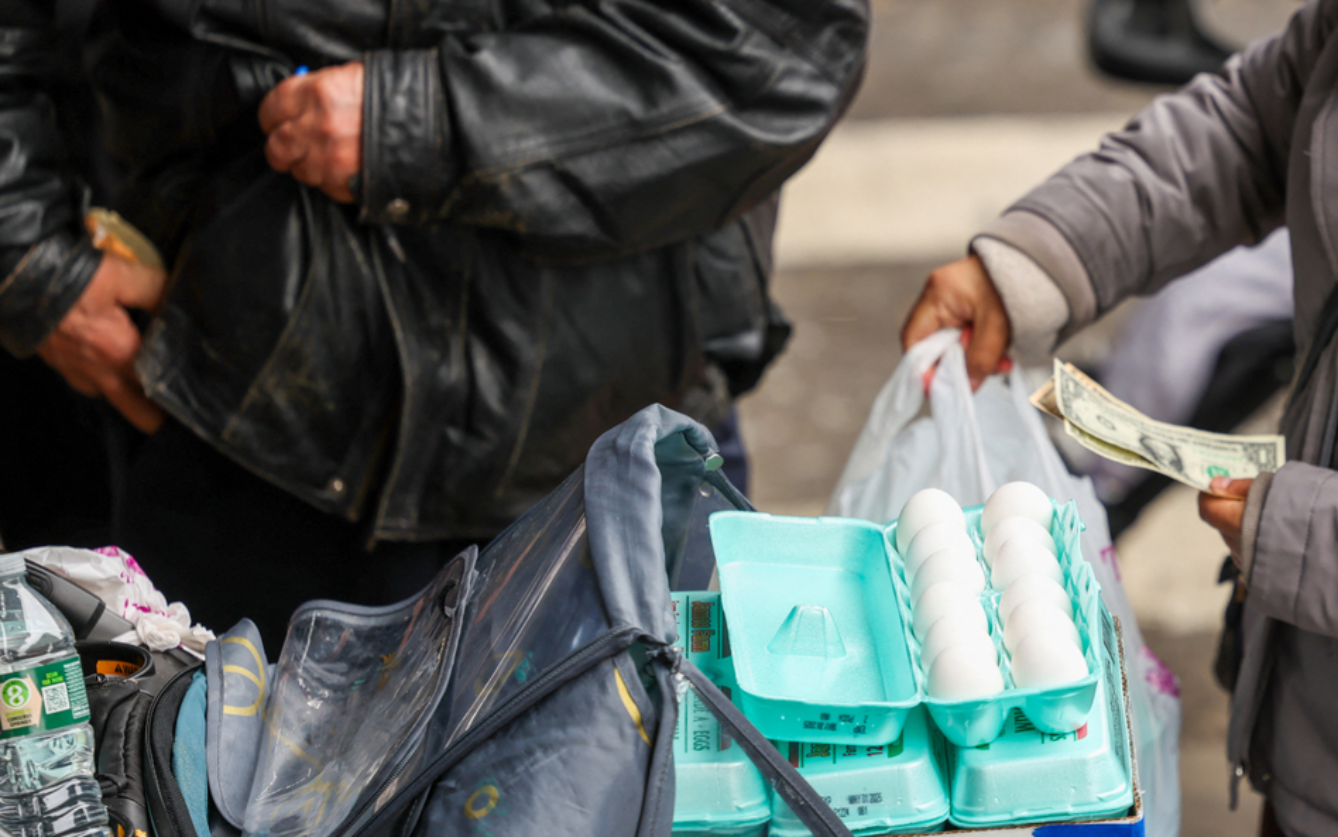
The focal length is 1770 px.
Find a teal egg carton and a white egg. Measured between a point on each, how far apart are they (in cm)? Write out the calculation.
Teal egg carton: pixel (868, 641), depth ~ 114.7 cm
White egg: pixel (1036, 623), depth ~ 109.9 cm
Gap in the image plane ~ 10.0 cm
Depth gap = 114.7 - 109.9 = 4.8 cm
Straight-line distance = sqrt(gap in the image plane**2 + depth gap**2) = sqrt(10.0**2 + 4.8**2) = 11.1 cm
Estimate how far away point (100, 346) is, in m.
1.539
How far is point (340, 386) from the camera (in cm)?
151.3
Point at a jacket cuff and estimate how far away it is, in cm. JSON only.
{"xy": [404, 139], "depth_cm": 143.1}
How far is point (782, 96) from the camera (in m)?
1.492
